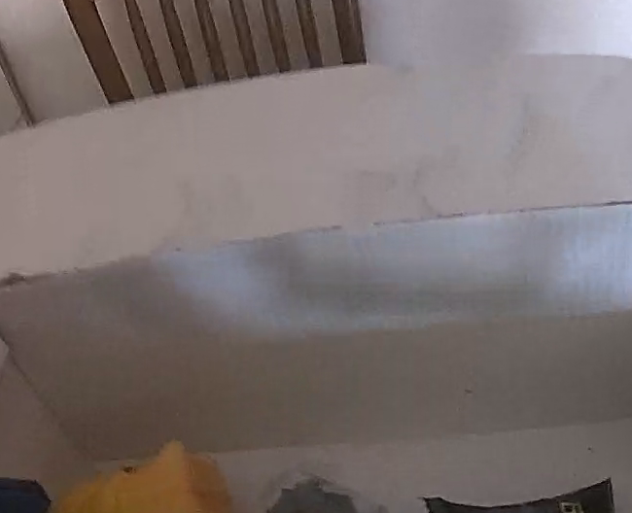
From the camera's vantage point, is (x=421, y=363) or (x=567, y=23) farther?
(x=567, y=23)

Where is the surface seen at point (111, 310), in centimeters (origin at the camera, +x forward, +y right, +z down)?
(25.4, -7.4, 1.7)

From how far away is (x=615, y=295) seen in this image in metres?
0.230

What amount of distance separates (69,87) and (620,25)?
982 millimetres

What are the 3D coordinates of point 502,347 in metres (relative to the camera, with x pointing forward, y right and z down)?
(0.251, 0.066, 0.032)

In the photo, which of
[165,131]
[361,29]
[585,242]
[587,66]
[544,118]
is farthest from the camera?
[361,29]

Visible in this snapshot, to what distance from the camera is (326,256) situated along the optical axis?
0.768 feet

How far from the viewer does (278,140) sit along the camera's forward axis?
48.9cm

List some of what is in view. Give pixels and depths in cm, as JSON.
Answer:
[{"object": "white table", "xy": [281, 160], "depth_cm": 47.1}]

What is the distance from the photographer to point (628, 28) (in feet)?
3.597

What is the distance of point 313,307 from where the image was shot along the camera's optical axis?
0.248m

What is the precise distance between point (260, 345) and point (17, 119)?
1213 millimetres

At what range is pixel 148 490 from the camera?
0.241m

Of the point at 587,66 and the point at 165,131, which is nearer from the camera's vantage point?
the point at 587,66

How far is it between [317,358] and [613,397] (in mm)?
115

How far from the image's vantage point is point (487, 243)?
22.4 cm

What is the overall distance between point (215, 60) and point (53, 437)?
0.979m

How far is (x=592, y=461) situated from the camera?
0.259 m
